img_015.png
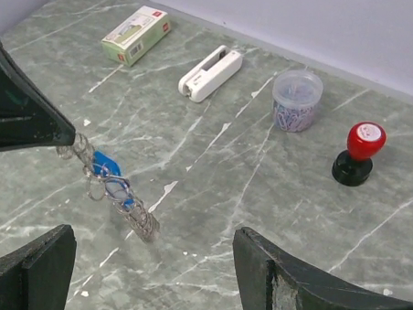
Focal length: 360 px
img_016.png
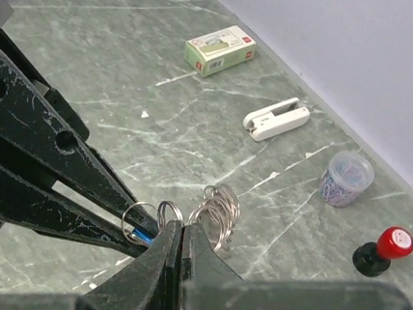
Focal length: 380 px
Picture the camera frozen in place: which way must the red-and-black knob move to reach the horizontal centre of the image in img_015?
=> Left
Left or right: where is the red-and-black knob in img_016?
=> Right
